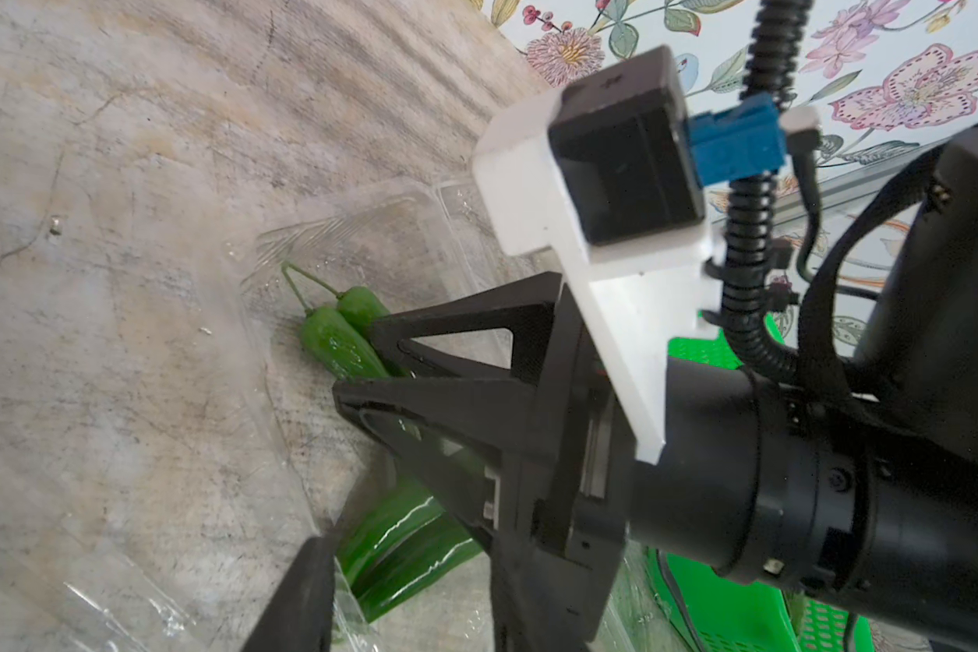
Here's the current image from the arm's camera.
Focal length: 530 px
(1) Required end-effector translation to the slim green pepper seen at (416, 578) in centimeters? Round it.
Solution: Left by 0 centimeters, down by 9 centimeters and forward by 6 centimeters.
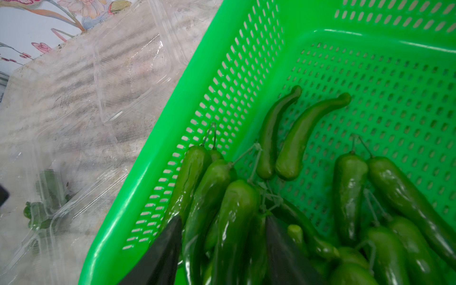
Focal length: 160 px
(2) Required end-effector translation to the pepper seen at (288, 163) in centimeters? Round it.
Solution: Right by 5 centimeters, up by 1 centimeter and forward by 4 centimeters.
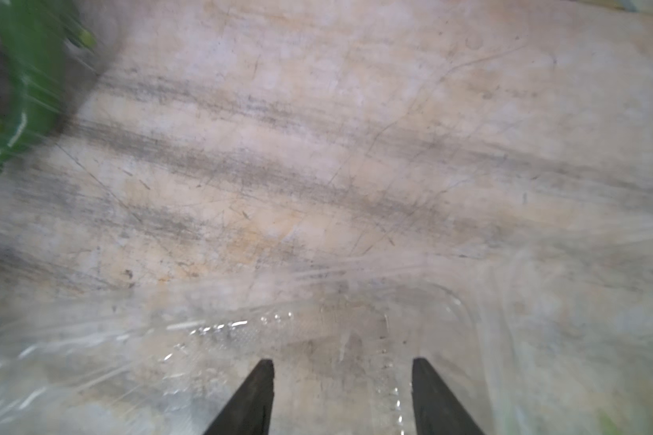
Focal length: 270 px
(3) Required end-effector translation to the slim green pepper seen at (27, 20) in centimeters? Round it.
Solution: Left by 14 centimeters, up by 11 centimeters and forward by 7 centimeters.
